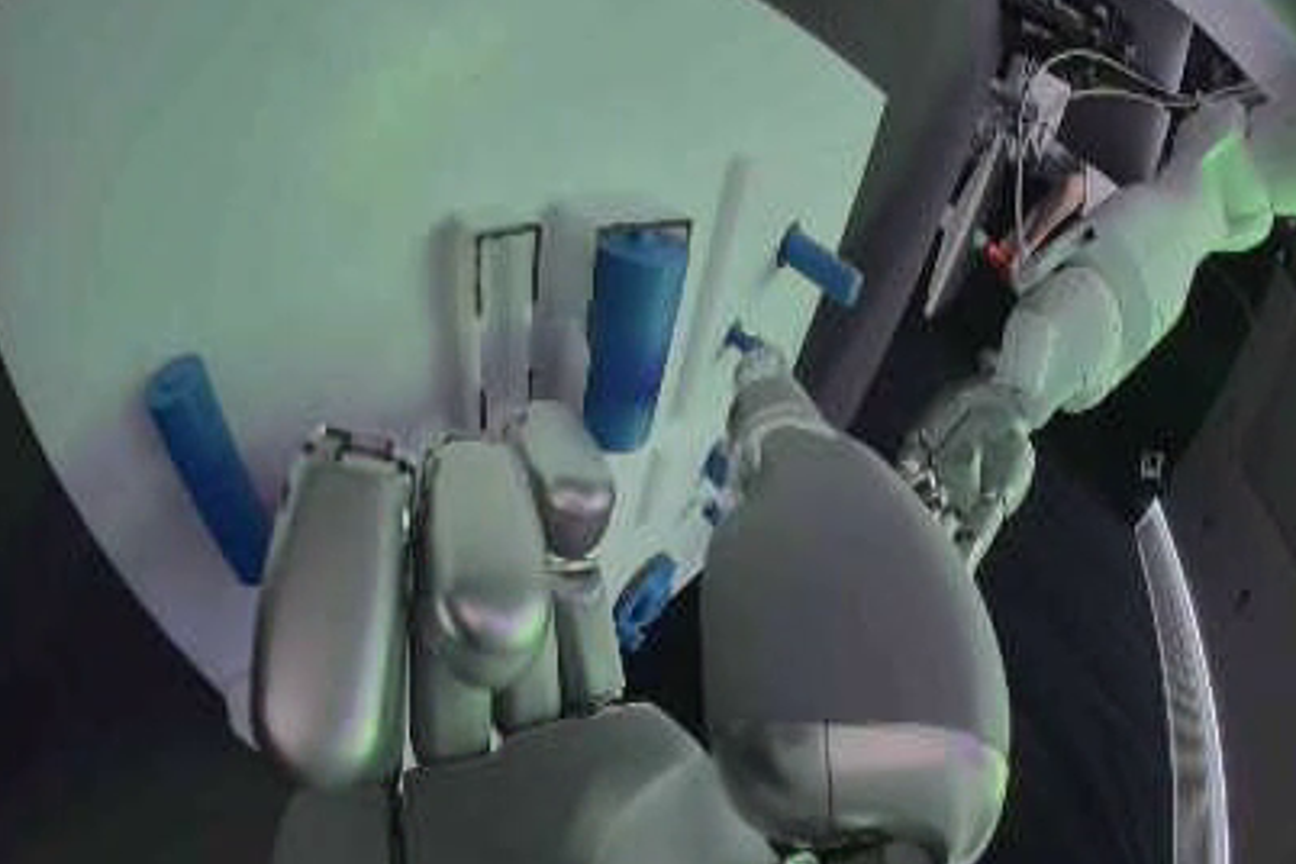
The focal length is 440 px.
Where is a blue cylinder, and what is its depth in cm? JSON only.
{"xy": [630, 330], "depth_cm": 12.7}
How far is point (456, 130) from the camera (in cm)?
8.9
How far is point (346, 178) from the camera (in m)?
0.077
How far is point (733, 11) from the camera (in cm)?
12.2
